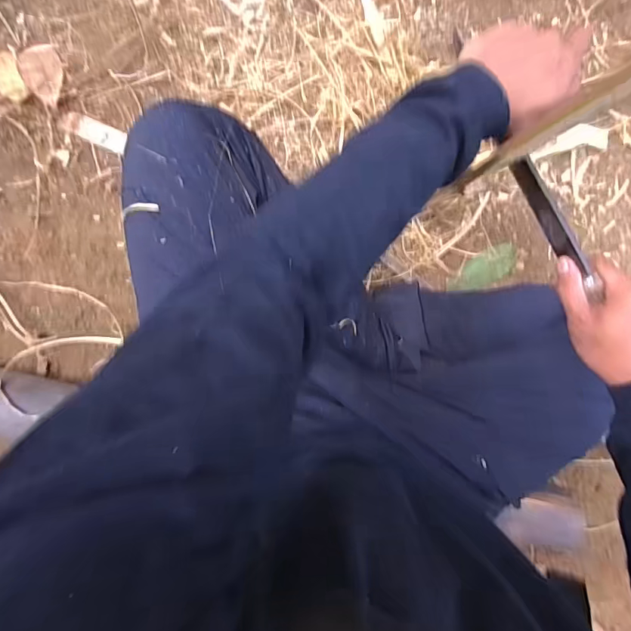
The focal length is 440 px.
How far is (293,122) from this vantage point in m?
0.628

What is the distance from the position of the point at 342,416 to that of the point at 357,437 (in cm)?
2.5

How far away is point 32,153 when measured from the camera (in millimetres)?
664

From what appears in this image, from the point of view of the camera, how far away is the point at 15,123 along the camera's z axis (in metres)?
0.658

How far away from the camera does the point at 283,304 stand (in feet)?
0.788

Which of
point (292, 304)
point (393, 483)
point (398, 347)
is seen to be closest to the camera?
point (292, 304)

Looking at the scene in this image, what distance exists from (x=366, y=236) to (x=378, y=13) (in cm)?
49.5

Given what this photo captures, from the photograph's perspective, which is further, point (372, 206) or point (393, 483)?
point (393, 483)

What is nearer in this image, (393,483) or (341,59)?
(393,483)

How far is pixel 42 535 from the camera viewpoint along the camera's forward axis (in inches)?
4.79

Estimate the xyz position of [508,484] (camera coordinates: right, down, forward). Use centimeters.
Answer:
(22.7, 19.3, 49.9)

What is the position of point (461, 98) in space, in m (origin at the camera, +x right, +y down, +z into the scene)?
(0.103, -0.152, 0.284)

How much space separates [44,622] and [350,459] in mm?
343

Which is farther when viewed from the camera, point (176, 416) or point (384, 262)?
point (384, 262)

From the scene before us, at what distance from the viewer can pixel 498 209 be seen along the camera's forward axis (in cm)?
63.6

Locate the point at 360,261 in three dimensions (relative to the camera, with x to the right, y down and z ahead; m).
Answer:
(0.032, -0.038, 0.290)

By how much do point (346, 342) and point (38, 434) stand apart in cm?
38.4

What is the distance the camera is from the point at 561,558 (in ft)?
2.260

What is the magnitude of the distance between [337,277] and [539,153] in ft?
1.683

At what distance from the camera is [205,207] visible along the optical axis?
40.9cm

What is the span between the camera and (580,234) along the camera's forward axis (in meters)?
0.630

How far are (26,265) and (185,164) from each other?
1.375 ft

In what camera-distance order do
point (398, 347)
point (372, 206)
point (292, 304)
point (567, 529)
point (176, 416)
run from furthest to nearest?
point (567, 529) > point (398, 347) > point (372, 206) > point (292, 304) > point (176, 416)
